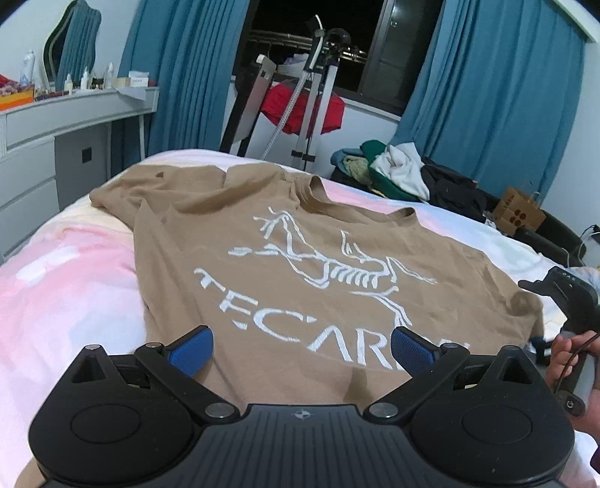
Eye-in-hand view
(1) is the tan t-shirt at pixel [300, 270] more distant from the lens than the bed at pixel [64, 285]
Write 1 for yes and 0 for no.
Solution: 1
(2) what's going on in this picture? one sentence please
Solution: a black gripper with blue pads is in front of a tan shirt with a white skeleton-like print spread out on a bed, with a dressing table, curtains and a pile of clothes behind it and a hand holding another black device at the right.
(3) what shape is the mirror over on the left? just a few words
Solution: roughly oval, with a curvy frame
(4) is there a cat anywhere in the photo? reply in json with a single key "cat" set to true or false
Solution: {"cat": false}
